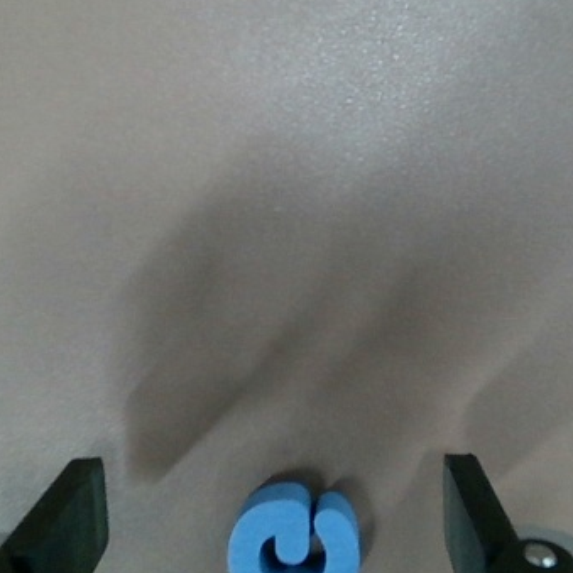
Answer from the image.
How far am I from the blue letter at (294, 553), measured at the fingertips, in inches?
0.8 in
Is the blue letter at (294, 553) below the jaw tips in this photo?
yes
